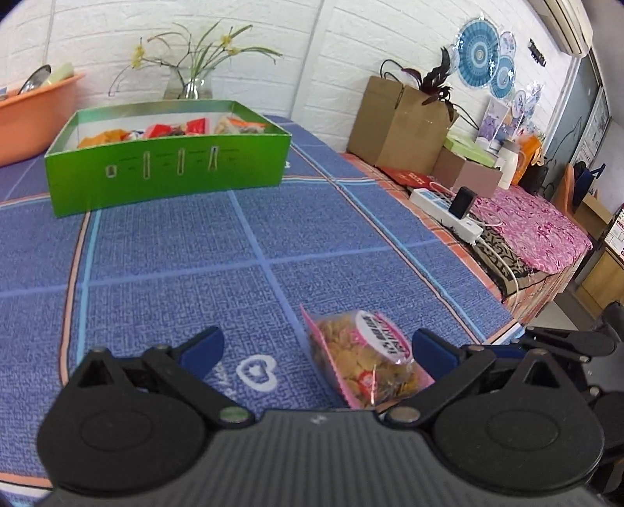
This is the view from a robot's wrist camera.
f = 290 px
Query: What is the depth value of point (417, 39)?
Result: 0.679 m.
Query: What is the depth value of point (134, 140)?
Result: 0.213 m.
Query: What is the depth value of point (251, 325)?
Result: 0.190 m.
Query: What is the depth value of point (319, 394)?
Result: 0.162 m.
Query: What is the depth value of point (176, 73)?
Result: 0.422 m.
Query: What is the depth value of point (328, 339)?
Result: 0.159 m.
